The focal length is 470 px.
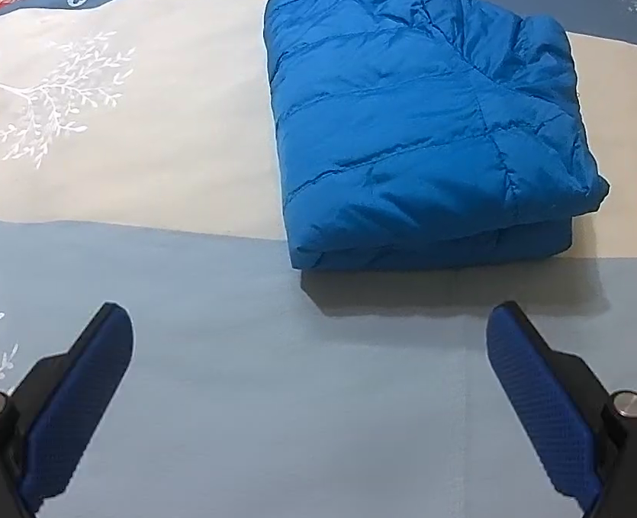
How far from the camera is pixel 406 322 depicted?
334 millimetres

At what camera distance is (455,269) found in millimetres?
355

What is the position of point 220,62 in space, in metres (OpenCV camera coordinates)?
(-0.102, -0.200, 0.450)

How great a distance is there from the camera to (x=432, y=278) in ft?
1.153

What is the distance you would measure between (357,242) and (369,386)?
0.099 meters

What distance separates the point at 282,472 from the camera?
0.284 m

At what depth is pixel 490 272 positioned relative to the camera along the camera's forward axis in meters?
0.354

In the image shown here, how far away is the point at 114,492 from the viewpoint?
26.7 centimetres

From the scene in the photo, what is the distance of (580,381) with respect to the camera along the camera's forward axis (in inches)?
3.39

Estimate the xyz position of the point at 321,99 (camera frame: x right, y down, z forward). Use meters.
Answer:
(0.003, -0.119, 0.340)

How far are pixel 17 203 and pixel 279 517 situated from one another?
339mm

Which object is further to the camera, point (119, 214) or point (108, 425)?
point (119, 214)

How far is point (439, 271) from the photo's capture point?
1.161 ft

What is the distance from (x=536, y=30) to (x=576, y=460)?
38.4 cm

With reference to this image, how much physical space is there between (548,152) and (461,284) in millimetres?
118

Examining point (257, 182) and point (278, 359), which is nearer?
point (278, 359)

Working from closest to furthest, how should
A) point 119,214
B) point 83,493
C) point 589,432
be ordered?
point 589,432 < point 83,493 < point 119,214

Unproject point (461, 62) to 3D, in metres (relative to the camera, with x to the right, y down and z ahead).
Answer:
(0.115, -0.152, 0.336)

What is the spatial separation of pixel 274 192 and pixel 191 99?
13.9cm

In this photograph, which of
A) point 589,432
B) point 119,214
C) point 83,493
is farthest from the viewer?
point 119,214

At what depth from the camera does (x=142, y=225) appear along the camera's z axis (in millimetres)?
361

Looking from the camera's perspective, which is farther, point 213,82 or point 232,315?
point 213,82

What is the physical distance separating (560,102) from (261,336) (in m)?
0.283
